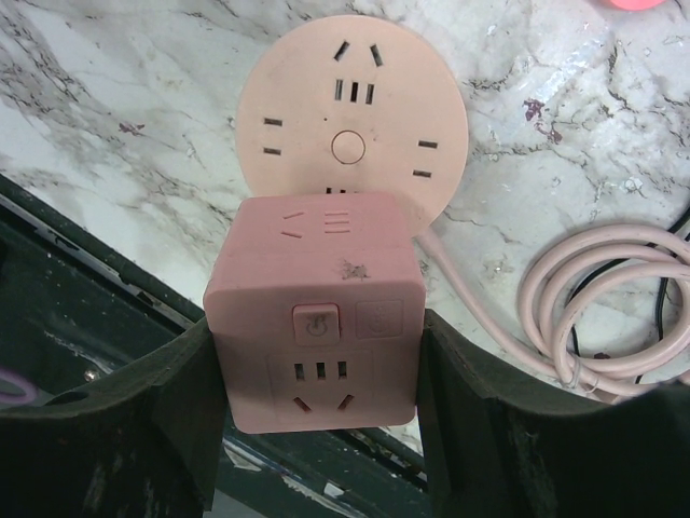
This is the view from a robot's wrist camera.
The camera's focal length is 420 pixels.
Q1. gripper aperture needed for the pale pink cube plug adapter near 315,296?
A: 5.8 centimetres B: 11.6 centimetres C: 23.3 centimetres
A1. A: 5.8 centimetres

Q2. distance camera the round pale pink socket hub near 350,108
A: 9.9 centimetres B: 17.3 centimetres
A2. B: 17.3 centimetres

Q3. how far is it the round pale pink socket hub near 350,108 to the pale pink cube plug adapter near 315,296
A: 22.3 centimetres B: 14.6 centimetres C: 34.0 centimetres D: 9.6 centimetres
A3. D: 9.6 centimetres

